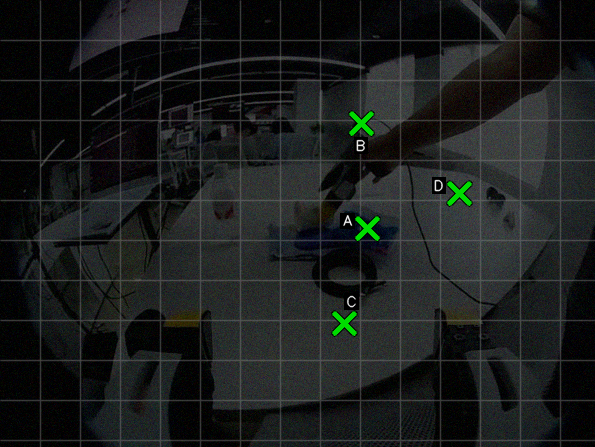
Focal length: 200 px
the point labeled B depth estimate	32.7 cm
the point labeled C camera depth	25.8 cm
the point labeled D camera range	87.3 cm
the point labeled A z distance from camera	41.1 cm
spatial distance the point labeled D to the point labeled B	89.8 cm
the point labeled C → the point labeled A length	21.6 cm
